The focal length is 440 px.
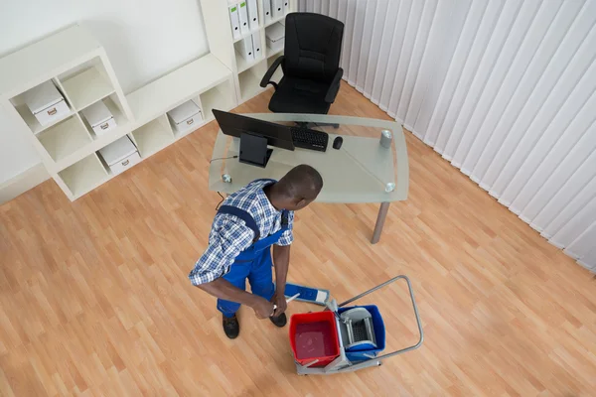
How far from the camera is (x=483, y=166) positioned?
3609mm

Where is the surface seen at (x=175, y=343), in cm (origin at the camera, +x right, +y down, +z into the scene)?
(-86, 102, 308)

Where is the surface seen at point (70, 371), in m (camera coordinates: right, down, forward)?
(-1.54, 1.17, 2.98)

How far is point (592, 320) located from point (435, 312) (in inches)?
44.1

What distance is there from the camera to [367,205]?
3.66m

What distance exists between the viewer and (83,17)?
3.05 metres

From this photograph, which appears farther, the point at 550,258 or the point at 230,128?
the point at 550,258

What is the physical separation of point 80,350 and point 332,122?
7.79 feet

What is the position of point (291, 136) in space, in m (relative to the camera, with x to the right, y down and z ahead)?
(-0.04, -0.38, 2.72)

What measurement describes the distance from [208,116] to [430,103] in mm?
1991

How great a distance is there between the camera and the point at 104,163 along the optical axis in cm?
376

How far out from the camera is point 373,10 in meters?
3.59

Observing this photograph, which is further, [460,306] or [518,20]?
[460,306]

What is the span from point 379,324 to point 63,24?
2845 mm

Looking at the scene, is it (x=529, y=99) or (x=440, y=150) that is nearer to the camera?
(x=529, y=99)

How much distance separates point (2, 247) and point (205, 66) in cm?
219

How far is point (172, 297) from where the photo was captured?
128 inches

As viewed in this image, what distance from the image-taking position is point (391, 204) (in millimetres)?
3650

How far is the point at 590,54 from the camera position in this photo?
253 centimetres

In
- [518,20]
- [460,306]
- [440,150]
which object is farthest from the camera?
[440,150]

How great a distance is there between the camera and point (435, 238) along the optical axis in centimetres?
349

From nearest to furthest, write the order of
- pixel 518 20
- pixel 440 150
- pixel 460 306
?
pixel 518 20 → pixel 460 306 → pixel 440 150

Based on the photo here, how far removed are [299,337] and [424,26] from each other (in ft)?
7.92
